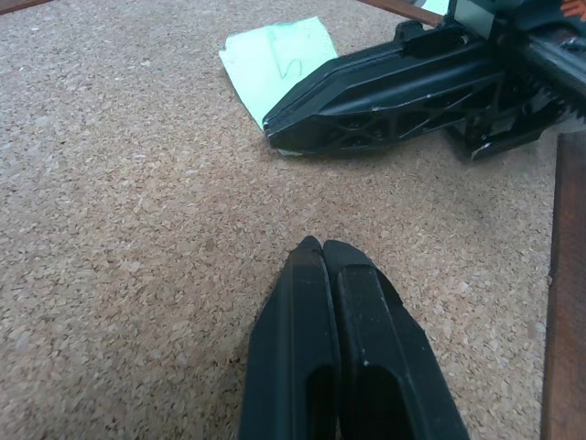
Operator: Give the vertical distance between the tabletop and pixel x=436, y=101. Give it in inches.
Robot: 1.2 inches
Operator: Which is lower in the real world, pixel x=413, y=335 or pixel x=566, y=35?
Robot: pixel x=413, y=335
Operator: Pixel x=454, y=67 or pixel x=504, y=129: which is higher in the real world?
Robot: pixel x=454, y=67
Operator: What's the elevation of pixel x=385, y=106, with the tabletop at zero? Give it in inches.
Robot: 1.1 inches
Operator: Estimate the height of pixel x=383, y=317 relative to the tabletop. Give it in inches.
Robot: 1.1 inches
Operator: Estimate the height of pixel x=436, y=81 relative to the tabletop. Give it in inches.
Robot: 1.4 inches
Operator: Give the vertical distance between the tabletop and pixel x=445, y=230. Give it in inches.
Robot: 0.0 inches
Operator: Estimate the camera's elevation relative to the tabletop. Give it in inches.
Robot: 3.5 inches
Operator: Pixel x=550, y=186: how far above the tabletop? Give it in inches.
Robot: 0.0 inches
